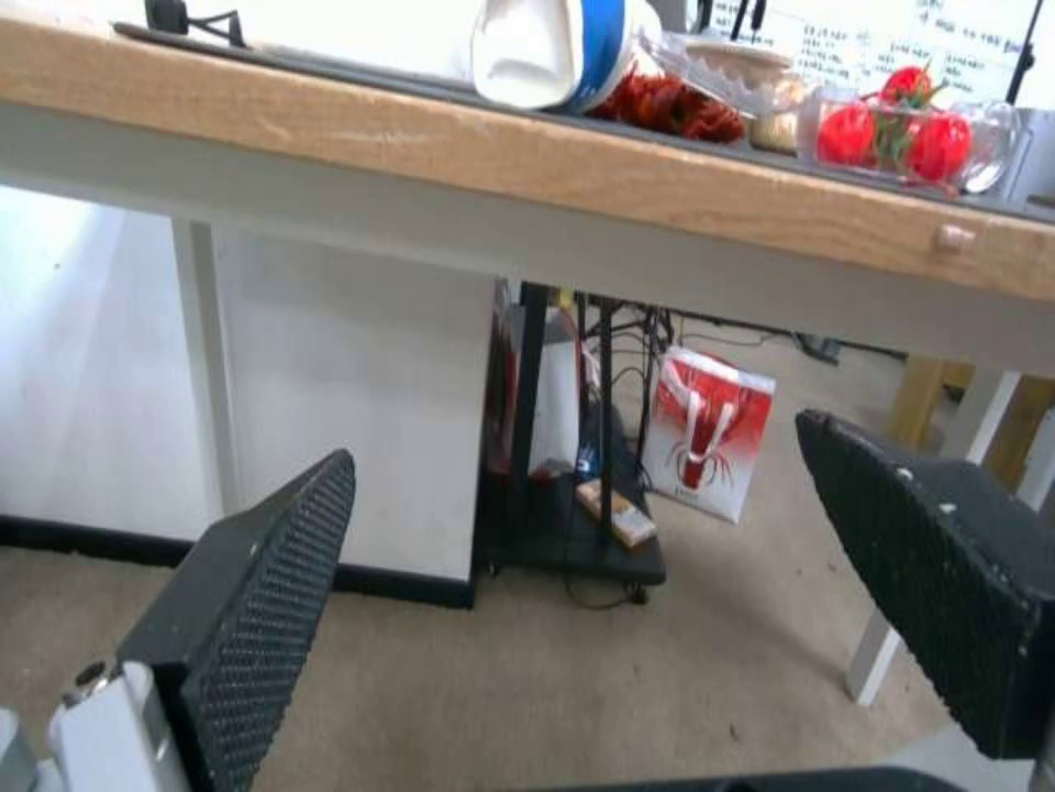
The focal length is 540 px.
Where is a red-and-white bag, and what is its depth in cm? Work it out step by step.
Pixel: (710, 435)
Endpoints: (649, 417), (759, 449)
Apparent size = √((759 − 649)² + (449 − 417)²) = 115 px
Physical size ≈ 28.4 cm
Distance from the camera = focal length × physical size ÷ apparent size = 540 × 28.4 ÷ 115 = 133.4 cm
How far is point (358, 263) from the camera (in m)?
0.84
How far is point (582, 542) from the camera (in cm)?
113.5
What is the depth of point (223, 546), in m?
0.08
